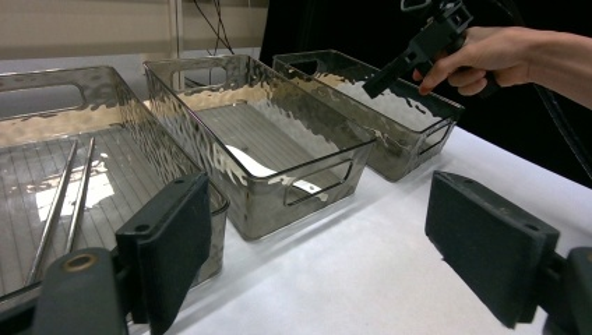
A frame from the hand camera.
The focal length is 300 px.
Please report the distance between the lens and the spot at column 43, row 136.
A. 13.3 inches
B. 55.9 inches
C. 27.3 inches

A

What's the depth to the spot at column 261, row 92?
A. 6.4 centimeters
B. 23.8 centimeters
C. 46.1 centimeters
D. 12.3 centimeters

C

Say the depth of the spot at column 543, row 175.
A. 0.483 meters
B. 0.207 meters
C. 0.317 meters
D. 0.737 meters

A

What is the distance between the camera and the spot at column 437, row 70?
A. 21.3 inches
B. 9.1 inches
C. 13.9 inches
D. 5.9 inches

C

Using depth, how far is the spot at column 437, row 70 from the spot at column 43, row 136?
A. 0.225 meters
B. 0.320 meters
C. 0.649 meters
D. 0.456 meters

D

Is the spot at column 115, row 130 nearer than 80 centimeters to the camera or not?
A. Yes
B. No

A

